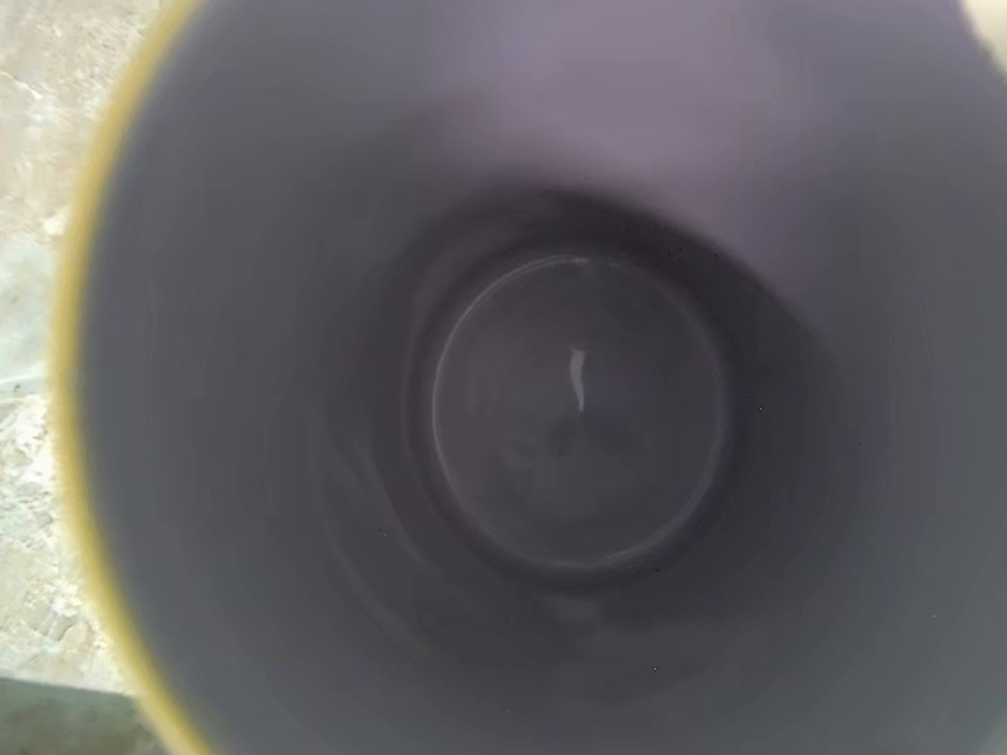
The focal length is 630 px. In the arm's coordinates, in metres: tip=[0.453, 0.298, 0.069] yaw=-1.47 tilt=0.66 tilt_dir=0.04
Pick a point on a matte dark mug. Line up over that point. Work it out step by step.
Matte dark mug: at (614, 326)
Going straight down, the gripper lands at: (570, 628)
Error right in the image: about 0.009 m
Error up in the image: about 0.065 m
Image right, in the arm's axes = (cos(yaw), sin(yaw)) = (cos(-1.47), sin(-1.47)) = (0.101, -0.995)
Image up, in the arm's axes = (-sin(yaw), cos(yaw)) = (0.995, 0.101)
Move = error right * image right + error up * image up = 0.009 * (0.101, -0.995) + 0.065 * (0.995, 0.101) = (0.066, -0.002) m
Goal = tip + move = (0.453, 0.298) + (0.066, -0.002) = (0.519, 0.296) m
Length of the move = sqrt(0.066^2 + (-0.002)^2) = 0.066 m
Lined up already (within 0.02 m)? 0.066 >= 0.02, so no
